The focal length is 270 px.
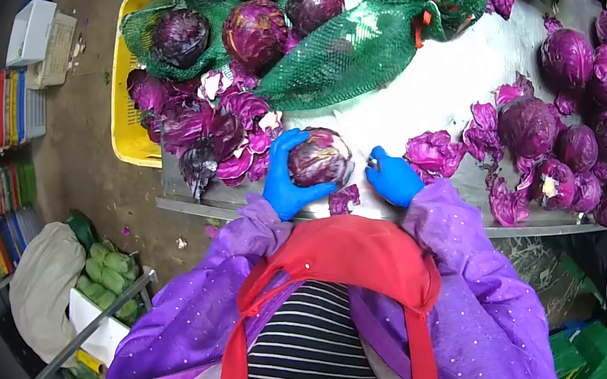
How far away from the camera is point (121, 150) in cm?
81.0

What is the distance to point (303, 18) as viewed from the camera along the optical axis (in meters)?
0.358

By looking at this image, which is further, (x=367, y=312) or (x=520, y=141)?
(x=520, y=141)

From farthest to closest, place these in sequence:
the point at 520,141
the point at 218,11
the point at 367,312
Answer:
the point at 218,11, the point at 520,141, the point at 367,312

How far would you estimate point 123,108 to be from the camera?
776 millimetres

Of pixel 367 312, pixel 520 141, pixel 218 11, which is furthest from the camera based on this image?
pixel 218 11

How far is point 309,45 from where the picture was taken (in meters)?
0.354

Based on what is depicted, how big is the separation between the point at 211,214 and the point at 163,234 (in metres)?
1.123

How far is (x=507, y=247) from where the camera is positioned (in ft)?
3.823

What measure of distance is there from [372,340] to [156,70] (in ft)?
1.634

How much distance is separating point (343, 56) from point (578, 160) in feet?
1.632

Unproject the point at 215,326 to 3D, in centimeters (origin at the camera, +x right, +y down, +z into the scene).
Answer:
(-8.4, 12.6, 22.0)

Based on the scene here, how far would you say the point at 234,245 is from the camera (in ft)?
1.229

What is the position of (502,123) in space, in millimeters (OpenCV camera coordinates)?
(349, -112, 378)

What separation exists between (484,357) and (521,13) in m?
0.608

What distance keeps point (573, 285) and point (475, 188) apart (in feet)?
6.158

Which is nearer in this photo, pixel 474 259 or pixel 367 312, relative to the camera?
pixel 367 312

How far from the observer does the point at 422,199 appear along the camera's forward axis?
349mm

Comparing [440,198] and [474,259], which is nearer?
[474,259]

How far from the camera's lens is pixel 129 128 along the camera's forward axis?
0.832 m

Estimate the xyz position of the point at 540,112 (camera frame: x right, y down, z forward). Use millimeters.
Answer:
(382, -119, 307)

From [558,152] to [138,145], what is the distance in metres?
1.250

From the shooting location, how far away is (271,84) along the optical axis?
0.393 m
